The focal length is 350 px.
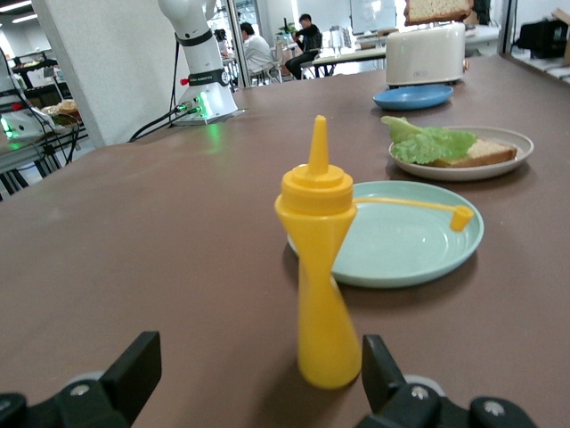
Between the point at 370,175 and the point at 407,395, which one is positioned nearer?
the point at 407,395

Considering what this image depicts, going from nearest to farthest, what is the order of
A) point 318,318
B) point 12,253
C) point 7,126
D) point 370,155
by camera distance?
point 318,318 → point 12,253 → point 370,155 → point 7,126

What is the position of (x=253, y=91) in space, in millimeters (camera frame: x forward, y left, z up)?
(1596, 158, 576)

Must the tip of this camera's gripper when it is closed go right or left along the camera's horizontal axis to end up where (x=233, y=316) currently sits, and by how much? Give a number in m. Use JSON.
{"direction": "left", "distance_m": 0.037}

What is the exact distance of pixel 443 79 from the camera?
104.8 centimetres

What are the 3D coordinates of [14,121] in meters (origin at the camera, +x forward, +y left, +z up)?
(1.448, 1.157, 0.398)

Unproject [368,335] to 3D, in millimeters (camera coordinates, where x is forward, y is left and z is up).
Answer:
(143, -34, -50)

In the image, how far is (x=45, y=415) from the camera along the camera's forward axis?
3.93 inches

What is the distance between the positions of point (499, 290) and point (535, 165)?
297mm

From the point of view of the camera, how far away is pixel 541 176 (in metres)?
0.449

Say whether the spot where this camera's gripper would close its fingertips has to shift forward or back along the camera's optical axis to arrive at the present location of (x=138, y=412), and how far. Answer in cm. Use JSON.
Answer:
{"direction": "back", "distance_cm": 3.6}

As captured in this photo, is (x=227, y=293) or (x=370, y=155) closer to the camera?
(x=227, y=293)

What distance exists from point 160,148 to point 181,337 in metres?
0.718

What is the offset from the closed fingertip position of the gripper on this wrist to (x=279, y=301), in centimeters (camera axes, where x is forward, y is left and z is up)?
(15.2, -0.3, -1.9)

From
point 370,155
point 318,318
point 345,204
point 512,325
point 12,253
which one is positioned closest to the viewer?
point 345,204

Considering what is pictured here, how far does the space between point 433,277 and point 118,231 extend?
0.428m

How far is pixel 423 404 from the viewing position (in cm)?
9.8

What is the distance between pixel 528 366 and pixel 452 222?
0.558 feet

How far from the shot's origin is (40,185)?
2.563 feet

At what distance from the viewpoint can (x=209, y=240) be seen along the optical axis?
1.438ft

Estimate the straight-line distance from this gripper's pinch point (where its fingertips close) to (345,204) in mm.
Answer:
77

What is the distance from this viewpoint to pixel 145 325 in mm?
315

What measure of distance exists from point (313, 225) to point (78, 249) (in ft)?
1.411

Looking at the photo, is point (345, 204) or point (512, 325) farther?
point (512, 325)

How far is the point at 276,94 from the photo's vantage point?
1.408 metres

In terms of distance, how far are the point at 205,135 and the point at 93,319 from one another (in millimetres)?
701

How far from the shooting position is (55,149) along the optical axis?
1464 mm
